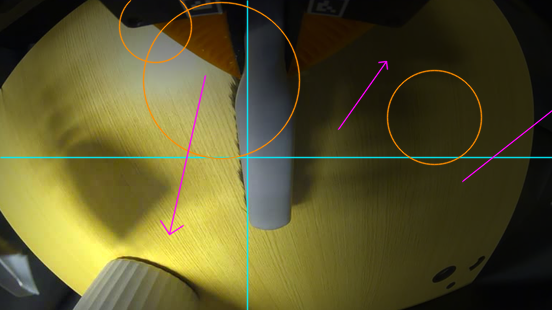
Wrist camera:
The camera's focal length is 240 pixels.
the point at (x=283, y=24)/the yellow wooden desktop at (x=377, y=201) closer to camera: the point at (x=283, y=24)
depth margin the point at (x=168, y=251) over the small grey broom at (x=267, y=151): 10 centimeters
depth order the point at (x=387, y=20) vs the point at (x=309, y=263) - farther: the point at (x=309, y=263)
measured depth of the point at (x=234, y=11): 8 centimeters
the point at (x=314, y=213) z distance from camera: 21 centimeters
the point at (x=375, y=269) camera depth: 24 centimeters
